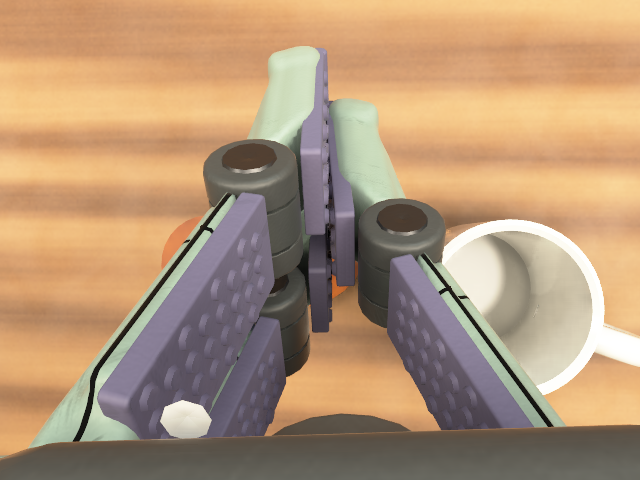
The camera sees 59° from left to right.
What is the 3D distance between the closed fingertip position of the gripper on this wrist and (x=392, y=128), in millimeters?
158

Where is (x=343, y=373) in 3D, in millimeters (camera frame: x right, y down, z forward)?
(12, 67, 287)

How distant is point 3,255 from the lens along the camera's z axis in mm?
299

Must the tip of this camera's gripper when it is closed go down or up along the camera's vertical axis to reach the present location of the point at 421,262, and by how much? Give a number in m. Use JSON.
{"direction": "down", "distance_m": 0.021}

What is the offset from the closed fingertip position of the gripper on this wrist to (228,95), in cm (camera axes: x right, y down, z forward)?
(-4.8, -5.5, 15.5)

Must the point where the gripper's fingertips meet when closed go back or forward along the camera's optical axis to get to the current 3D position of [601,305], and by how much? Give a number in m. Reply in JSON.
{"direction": "forward", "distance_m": 0.071}

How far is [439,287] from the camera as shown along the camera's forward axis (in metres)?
0.085

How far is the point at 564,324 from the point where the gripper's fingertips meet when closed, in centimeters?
14.4

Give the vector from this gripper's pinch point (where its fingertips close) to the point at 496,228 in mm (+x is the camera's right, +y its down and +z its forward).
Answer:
(62, 13, 73)

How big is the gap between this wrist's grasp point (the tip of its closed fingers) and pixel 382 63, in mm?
167

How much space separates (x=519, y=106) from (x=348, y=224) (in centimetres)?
20.6

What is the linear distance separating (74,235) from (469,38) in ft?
0.731

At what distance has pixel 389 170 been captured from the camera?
0.378ft

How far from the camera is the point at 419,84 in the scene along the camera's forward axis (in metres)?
0.279

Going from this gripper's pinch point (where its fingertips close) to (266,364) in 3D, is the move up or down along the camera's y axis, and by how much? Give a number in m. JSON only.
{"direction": "down", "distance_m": 0.038}

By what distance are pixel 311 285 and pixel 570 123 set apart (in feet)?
0.703

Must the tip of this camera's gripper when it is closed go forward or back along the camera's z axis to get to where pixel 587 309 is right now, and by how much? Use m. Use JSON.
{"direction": "forward", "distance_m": 0.077}

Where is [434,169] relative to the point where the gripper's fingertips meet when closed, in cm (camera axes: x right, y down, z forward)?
(5.5, -1.7, 14.9)

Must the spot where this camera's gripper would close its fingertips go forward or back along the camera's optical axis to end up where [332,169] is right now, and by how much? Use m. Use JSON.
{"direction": "back", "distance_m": 0.019}

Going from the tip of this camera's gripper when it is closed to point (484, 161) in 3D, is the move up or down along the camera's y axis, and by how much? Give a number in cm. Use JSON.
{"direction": "up", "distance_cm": 2.1}
